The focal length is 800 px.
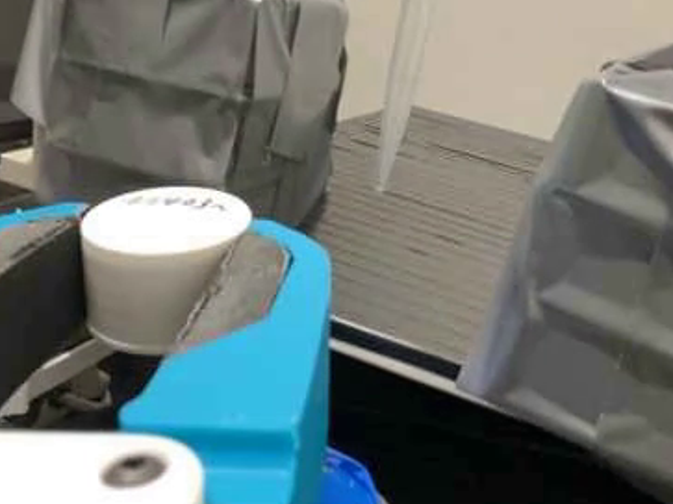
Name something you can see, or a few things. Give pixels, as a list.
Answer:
- white cap (165, 239)

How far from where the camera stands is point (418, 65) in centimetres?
25.2

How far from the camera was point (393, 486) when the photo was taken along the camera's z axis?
324 mm

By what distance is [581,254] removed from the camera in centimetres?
24.1

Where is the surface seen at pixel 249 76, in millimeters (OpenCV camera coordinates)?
(-33, -67, 306)

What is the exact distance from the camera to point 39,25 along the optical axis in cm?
34.6

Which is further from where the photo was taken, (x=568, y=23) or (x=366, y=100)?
(x=366, y=100)

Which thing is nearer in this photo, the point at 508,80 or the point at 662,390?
the point at 662,390

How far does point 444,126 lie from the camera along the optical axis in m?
0.76

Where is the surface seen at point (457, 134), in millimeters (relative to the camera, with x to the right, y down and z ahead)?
(111, -108, 728)

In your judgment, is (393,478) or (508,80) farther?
(508,80)

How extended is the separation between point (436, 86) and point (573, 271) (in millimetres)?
724

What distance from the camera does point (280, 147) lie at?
34.3 cm

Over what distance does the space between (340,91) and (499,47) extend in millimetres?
560

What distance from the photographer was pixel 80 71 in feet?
1.09

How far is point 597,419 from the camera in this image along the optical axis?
0.26 meters

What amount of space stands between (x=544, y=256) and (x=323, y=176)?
0.577ft

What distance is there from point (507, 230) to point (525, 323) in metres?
0.22
